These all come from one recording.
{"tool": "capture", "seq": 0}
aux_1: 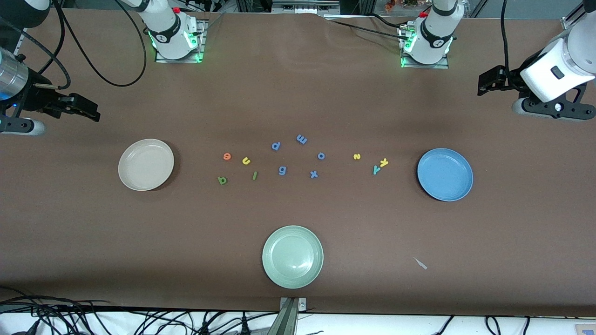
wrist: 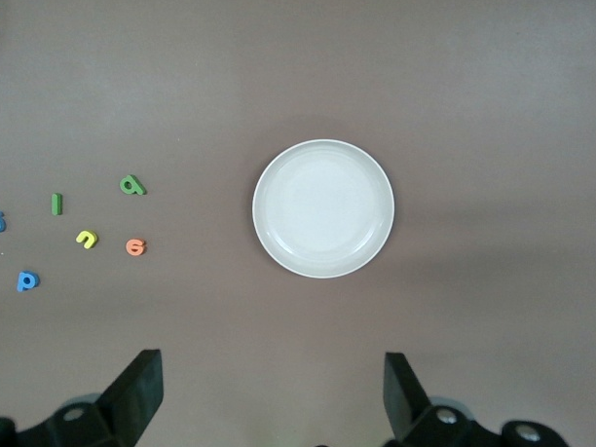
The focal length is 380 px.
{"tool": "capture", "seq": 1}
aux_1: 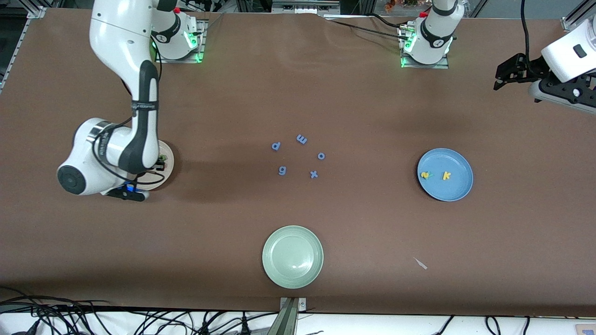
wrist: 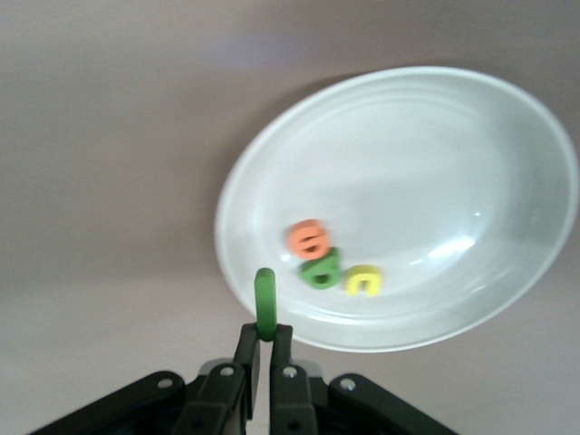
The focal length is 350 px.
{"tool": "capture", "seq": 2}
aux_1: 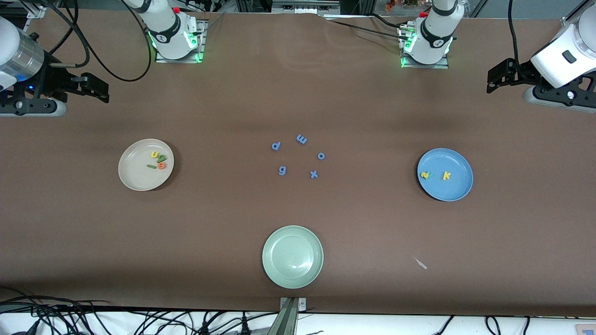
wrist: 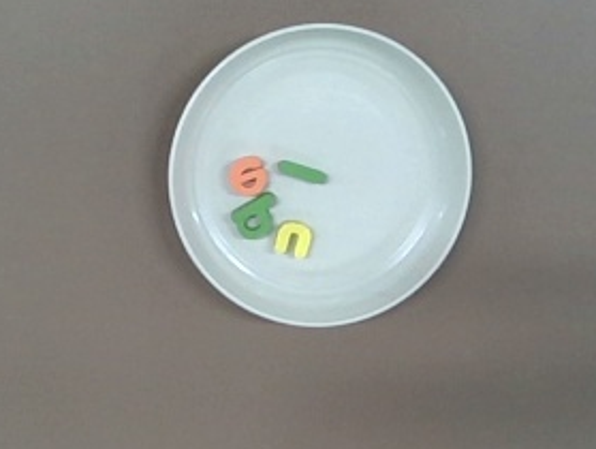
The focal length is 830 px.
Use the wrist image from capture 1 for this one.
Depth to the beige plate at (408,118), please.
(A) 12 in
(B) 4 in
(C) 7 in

(C) 7 in

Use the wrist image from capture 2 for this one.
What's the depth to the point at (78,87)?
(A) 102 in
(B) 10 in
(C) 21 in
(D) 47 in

(C) 21 in

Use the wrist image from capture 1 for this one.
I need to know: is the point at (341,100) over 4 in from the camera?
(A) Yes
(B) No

(A) Yes

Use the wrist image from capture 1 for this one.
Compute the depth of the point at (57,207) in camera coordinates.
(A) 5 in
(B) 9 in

(B) 9 in

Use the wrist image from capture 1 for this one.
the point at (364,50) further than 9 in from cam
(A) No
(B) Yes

(A) No

